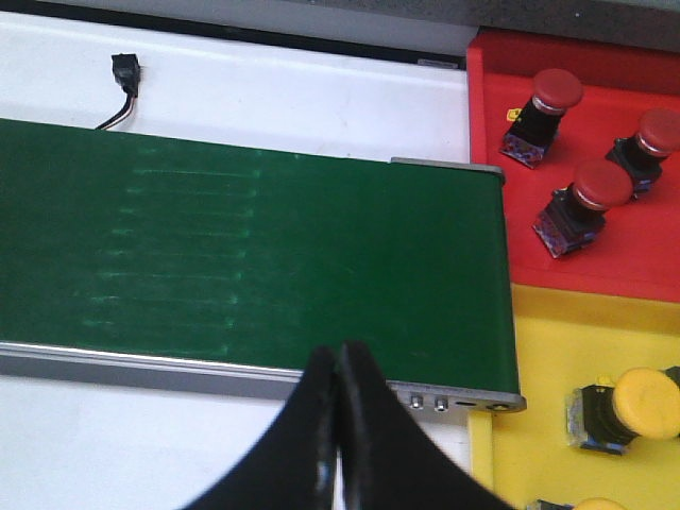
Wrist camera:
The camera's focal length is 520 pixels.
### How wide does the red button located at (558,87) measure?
About 3.4 centimeters.

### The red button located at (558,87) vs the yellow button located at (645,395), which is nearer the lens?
The yellow button.

